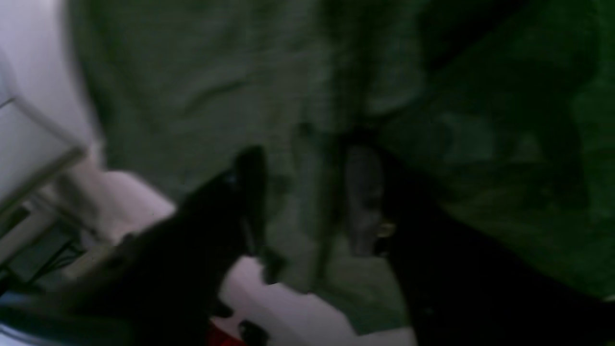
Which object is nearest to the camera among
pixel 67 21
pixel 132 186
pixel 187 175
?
pixel 67 21

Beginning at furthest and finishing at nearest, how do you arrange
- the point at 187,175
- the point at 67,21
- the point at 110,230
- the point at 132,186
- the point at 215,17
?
the point at 110,230 → the point at 132,186 → the point at 187,175 → the point at 67,21 → the point at 215,17

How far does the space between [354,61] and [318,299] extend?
0.841 ft

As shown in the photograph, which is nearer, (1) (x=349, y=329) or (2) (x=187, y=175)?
(2) (x=187, y=175)

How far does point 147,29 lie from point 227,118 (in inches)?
2.25

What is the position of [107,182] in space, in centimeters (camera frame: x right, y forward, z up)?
(-25.7, 32.6, -0.8)

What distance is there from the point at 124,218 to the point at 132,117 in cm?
29.4

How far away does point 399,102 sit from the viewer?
98mm

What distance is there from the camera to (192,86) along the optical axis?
0.143 meters

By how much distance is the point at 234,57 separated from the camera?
0.118 metres

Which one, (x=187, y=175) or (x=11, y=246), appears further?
(x=11, y=246)

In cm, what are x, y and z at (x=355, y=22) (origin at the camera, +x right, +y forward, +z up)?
(1.4, 8.5, 5.0)

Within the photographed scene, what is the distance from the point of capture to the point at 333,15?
0.280 feet

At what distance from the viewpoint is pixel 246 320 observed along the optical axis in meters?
0.578

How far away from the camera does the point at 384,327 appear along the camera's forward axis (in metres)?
0.246

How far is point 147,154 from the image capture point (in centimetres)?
21.9

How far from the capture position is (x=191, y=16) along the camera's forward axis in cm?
11.5

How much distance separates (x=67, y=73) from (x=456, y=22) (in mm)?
254

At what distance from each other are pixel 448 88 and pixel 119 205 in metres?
0.438

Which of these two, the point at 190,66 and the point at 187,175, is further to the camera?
the point at 187,175

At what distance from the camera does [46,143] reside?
0.270 m

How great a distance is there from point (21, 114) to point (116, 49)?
0.242 meters

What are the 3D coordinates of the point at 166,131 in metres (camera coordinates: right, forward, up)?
(-0.102, 0.183, 0.031)
